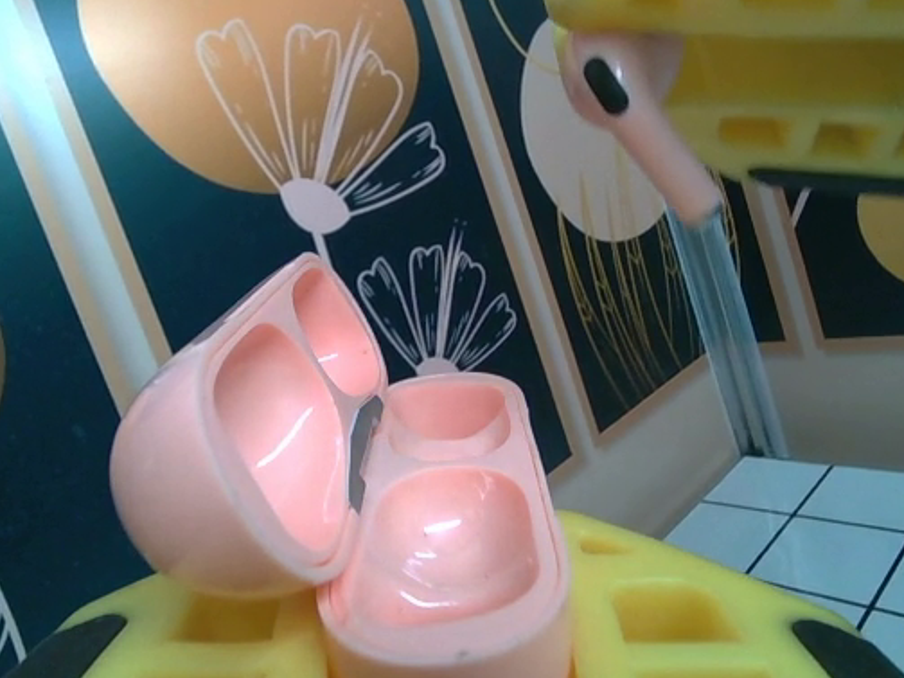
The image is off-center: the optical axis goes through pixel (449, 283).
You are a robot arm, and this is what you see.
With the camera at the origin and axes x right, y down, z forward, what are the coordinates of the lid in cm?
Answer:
(-1.6, 1.9, 5.6)
